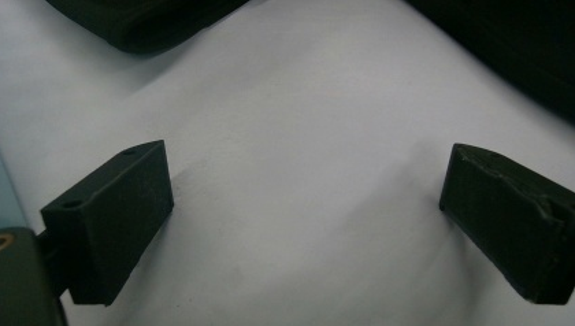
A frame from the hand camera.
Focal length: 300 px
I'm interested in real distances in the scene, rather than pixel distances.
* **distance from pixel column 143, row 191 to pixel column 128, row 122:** 5 centimetres
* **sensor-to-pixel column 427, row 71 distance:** 13 centimetres
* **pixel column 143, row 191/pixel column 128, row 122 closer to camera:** pixel column 143, row 191
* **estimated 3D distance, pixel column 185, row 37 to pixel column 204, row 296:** 10 centimetres
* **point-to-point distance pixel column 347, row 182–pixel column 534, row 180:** 5 centimetres
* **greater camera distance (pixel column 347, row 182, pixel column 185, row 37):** pixel column 185, row 37
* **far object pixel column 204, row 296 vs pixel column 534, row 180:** pixel column 204, row 296
